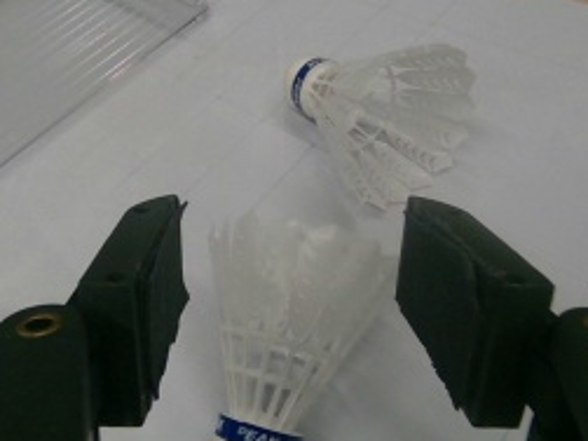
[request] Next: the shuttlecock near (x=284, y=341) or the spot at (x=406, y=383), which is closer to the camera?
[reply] The shuttlecock near (x=284, y=341)
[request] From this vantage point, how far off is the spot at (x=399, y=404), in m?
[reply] 0.166 m
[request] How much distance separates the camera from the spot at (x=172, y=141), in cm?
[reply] 24.3 cm
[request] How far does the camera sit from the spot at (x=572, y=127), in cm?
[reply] 22.6 cm
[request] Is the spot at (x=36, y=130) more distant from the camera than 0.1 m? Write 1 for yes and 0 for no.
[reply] 1
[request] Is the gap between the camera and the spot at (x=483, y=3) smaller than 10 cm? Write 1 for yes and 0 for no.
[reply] 0
